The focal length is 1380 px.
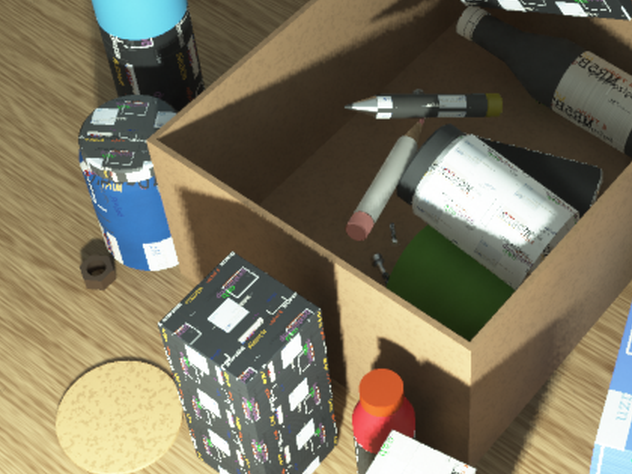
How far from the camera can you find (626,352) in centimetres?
101.3

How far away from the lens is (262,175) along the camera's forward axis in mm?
1177

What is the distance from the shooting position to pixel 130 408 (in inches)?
42.66

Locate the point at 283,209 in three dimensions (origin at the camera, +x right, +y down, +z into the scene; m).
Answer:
(-0.028, -0.023, 1.192)

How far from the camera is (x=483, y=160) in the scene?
1014 mm

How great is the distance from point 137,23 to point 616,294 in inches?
17.38

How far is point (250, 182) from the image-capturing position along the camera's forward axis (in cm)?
116.7

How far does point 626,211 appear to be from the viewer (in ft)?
3.330

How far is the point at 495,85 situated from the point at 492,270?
0.292 m

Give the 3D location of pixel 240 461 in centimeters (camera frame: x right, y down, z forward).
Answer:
(-5.4, 16.0, 99.2)

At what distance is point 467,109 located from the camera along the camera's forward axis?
3.569ft

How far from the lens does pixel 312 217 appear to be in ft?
3.886

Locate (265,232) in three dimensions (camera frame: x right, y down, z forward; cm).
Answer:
(-3.6, -0.3, 99.2)

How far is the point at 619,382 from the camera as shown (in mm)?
999
